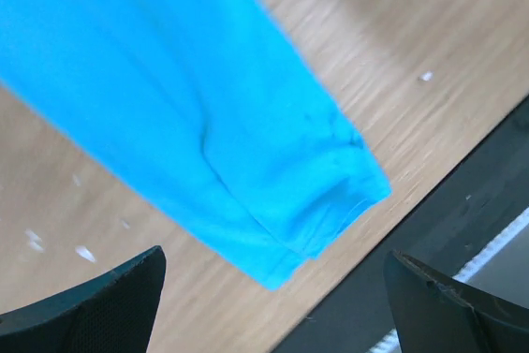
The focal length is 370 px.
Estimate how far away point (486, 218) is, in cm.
40.5
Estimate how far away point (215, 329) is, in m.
0.395
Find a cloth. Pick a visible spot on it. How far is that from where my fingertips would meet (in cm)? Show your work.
Where the fingertips would meet: at (277, 255), depth: about 14.9 cm
Cloth: at (173, 80), depth: about 28.9 cm
Ahead = object depth - fingertip depth = 28.9 - 14.9 = 14.0 cm
Right of the fingertips: about -8.5 cm
Down from the fingertips: about -12.0 cm
Total distance = sqrt(ahead^2 + right^2 + down^2) = sqrt(14.0^2 + (-8.5)^2 + (-12.0)^2) = 20.3 cm
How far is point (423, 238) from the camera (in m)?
0.399
